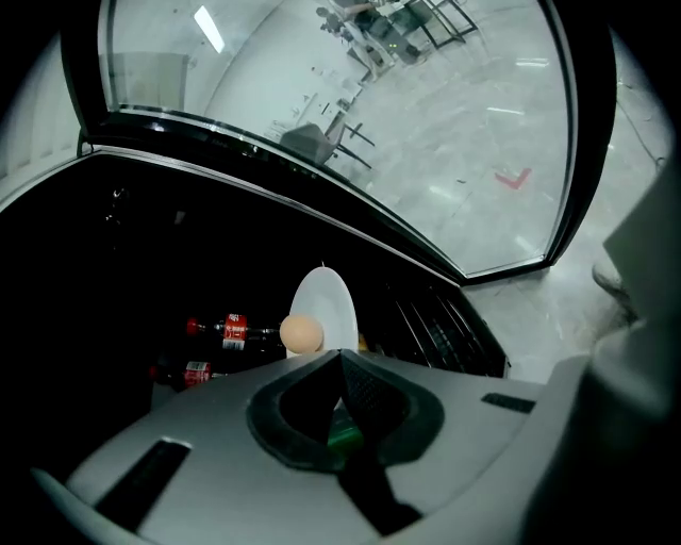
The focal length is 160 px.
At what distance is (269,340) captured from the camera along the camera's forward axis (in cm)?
26.1
